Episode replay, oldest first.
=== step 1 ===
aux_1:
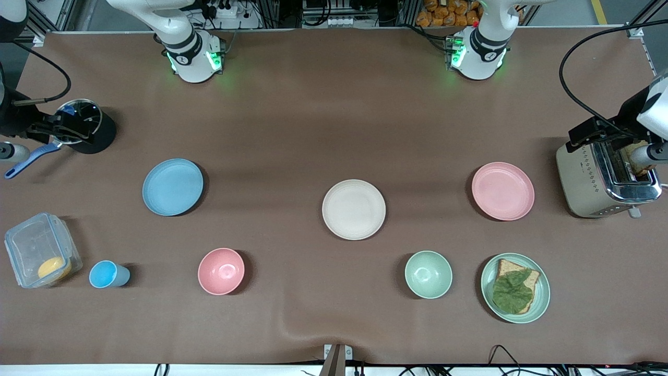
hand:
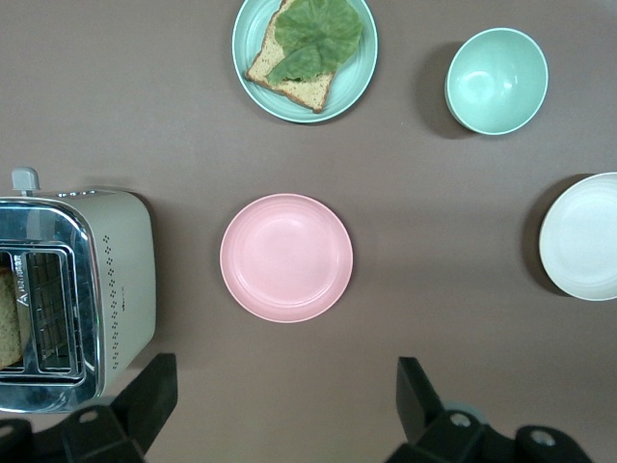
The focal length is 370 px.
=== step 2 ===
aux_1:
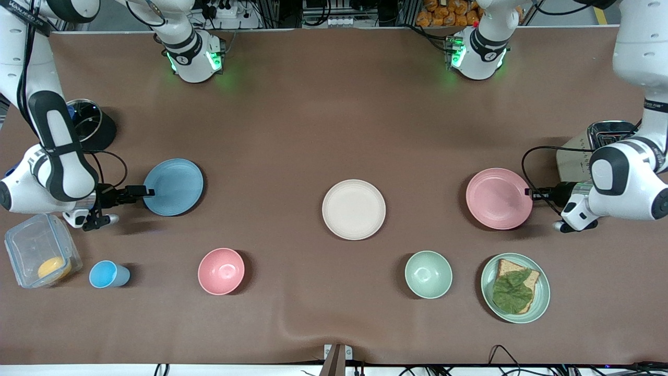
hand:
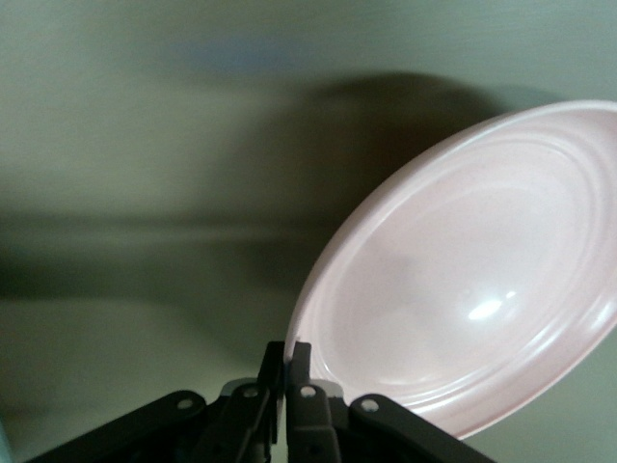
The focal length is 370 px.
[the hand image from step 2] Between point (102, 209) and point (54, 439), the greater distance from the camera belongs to point (54, 439).
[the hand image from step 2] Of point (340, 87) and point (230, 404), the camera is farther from point (340, 87).
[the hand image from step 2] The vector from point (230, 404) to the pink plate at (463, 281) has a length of 12cm.
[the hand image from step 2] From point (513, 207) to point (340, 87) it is 9cm.
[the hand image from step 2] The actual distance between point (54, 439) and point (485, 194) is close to 29cm.
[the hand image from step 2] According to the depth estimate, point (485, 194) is 15cm from the camera.
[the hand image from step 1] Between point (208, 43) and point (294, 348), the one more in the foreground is point (208, 43).
